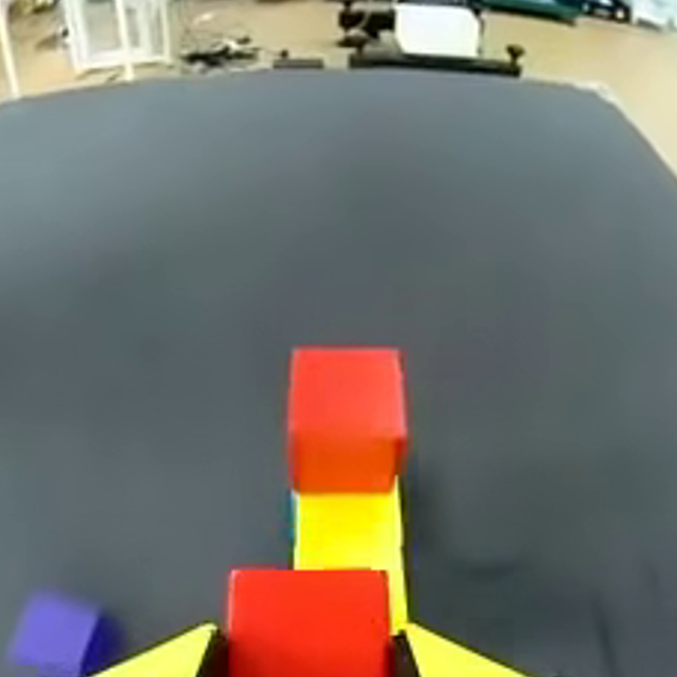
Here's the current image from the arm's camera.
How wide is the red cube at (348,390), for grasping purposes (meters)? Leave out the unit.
0.030
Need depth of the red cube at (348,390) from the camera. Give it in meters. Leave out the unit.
0.167
